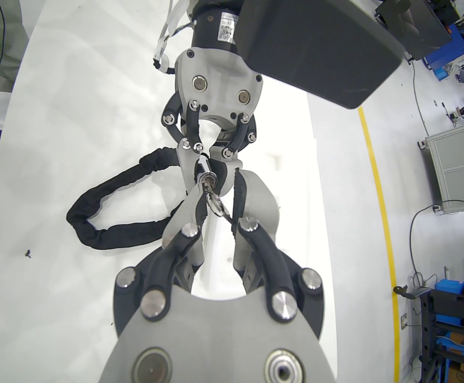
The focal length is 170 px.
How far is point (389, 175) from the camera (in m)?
1.570
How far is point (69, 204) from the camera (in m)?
0.254
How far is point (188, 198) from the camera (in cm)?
10.7
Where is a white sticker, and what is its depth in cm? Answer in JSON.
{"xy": [226, 33], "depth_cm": 12.5}
